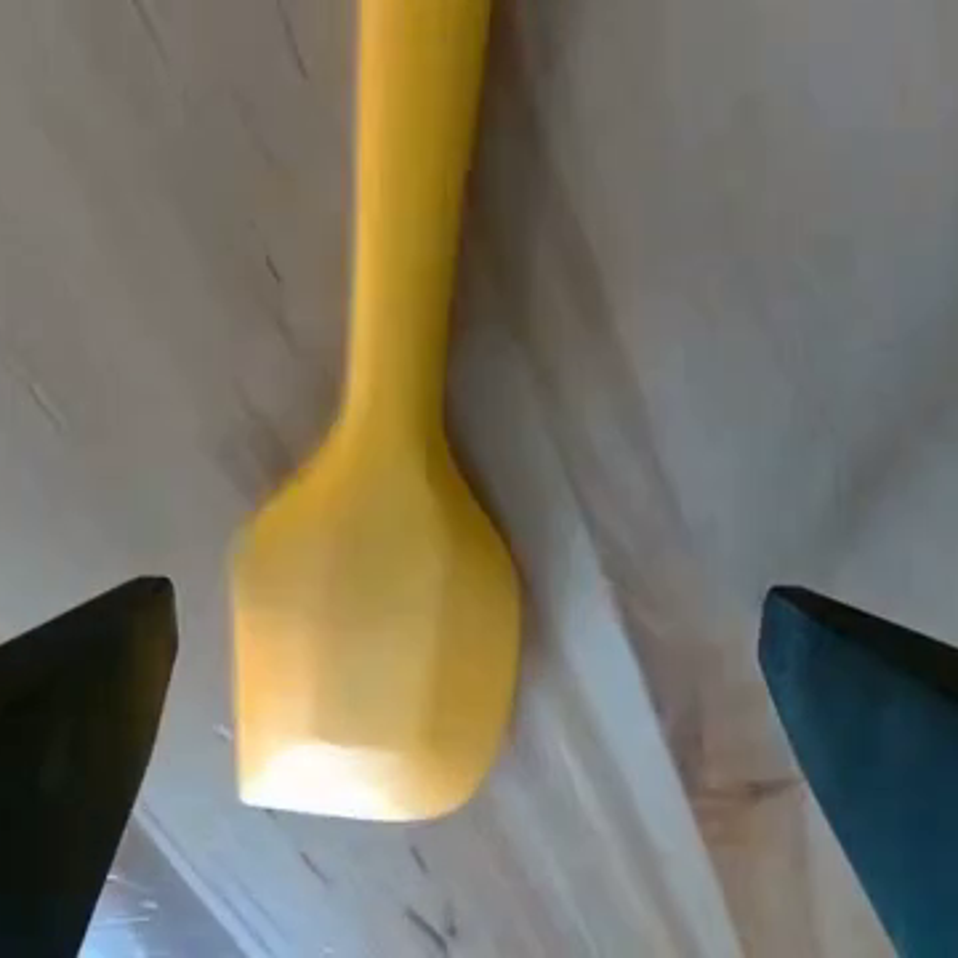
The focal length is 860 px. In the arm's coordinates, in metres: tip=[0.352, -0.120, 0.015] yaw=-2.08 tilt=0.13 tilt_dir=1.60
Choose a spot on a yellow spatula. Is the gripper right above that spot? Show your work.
Yellow spatula: pixel (381, 639)
Going straight down, the gripper lands at: (469, 630)
Error right in the image ≈ -0.012 m
Error up in the image ≈ -0.002 m
Image right, in the arm's axes = (cos(yaw), sin(yaw)) = (cos(-2.08), sin(-2.08)) = (-0.487, -0.873)
Image up, in the arm's axes = (-sin(yaw), cos(yaw)) = (0.873, -0.487)
Move = error right * image right + error up * image up = -0.012 * (-0.487, -0.873) + (-0.002) * (0.873, -0.487) = (0.004, 0.011) m
Target = tip + move = (0.352, -0.120) + (0.004, 0.011) = (0.356, -0.109) m
Length of the move = sqrt(0.004^2 + 0.011^2) = 0.012 m
Lined up (within 0.02 m)? 0.012 < 0.02, so yes
